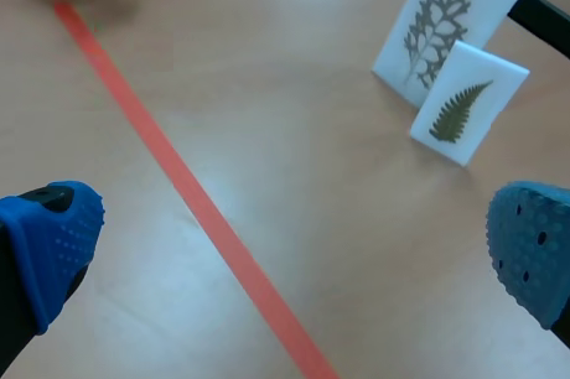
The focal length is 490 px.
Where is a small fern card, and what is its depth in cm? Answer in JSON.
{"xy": [466, 102], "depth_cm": 44.2}
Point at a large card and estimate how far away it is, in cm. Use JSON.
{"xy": [441, 22], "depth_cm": 46.6}
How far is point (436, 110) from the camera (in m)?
0.463
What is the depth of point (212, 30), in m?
0.535
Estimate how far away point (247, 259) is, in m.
0.359
